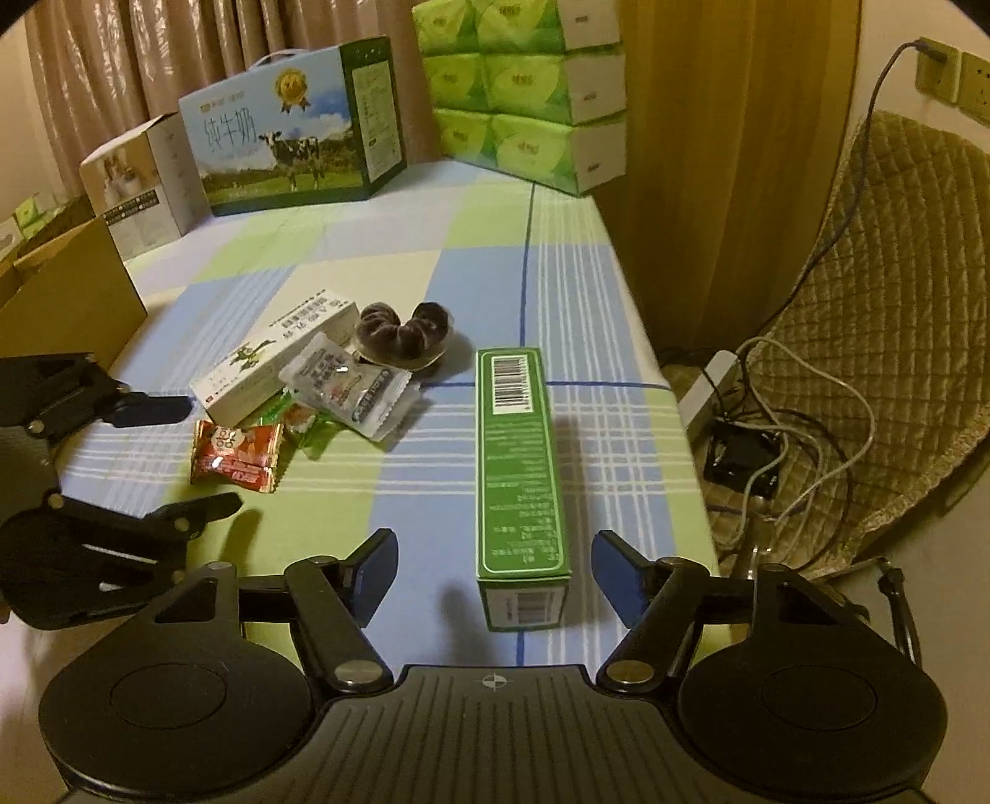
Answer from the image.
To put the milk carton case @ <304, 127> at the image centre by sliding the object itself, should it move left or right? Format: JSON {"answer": "right"}
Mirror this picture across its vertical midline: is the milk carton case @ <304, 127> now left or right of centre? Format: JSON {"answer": "right"}
